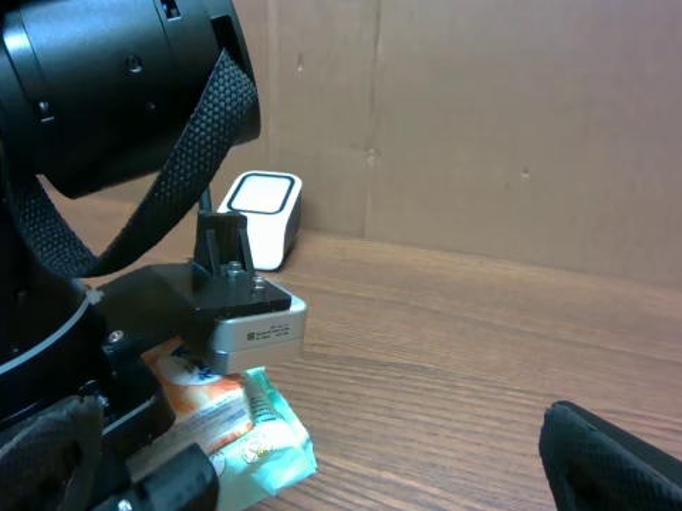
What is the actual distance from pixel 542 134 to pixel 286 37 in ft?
1.11

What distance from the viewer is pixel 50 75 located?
109 mm

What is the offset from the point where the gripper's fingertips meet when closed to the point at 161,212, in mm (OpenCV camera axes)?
(-43, -46, 23)

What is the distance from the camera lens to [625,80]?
1.655ft

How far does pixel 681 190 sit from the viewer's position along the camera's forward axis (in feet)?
1.74

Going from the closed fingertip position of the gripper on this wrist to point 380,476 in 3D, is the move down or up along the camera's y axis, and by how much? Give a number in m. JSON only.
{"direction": "down", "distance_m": 0.112}

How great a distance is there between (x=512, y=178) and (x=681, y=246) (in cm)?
20.8

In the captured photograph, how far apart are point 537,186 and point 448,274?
154 mm

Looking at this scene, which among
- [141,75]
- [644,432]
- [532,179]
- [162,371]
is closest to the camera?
[141,75]

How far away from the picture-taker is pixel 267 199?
0.57 meters

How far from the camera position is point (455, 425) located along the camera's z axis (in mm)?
350

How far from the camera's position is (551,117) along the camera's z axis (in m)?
0.54

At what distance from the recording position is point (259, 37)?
0.60 meters

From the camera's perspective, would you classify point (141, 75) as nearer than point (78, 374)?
Yes

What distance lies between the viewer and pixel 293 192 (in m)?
0.58

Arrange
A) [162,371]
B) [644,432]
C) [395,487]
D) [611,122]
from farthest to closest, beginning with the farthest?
[611,122] → [644,432] → [395,487] → [162,371]

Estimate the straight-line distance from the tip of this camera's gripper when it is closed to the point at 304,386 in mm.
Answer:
295

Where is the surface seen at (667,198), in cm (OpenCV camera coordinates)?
(37.3, -6.6, 53.8)

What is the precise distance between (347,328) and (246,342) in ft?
0.96

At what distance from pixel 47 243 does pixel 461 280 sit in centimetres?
49.4

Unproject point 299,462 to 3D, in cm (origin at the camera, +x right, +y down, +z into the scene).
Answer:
(-1.7, 8.2, 18.1)

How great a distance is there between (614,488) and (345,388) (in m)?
0.32

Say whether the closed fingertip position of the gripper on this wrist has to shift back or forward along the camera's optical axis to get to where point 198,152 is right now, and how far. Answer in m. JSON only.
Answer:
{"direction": "forward", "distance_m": 0.022}

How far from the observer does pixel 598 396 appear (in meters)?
0.39

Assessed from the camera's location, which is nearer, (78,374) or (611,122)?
(78,374)

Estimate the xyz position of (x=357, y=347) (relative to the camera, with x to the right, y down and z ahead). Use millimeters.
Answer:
(15, 85, 432)

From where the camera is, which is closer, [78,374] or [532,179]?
[78,374]
